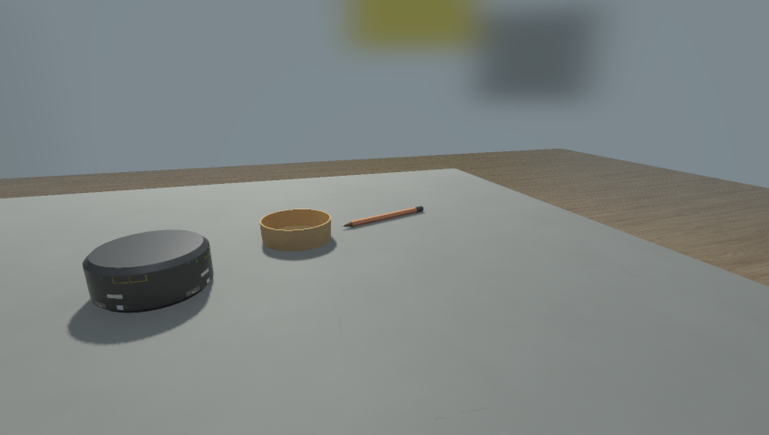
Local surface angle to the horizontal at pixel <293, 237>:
88 degrees
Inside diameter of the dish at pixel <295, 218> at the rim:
6.9 centimetres
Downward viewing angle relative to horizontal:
18 degrees
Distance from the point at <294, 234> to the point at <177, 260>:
11.6 centimetres
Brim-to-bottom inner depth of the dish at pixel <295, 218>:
1.9 centimetres
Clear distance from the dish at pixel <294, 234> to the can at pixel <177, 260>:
6.2 centimetres
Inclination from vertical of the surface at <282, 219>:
2 degrees
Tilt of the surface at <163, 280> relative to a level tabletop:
90 degrees
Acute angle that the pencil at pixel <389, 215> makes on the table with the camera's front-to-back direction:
54 degrees
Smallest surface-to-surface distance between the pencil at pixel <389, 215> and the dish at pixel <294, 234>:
1.7 centimetres
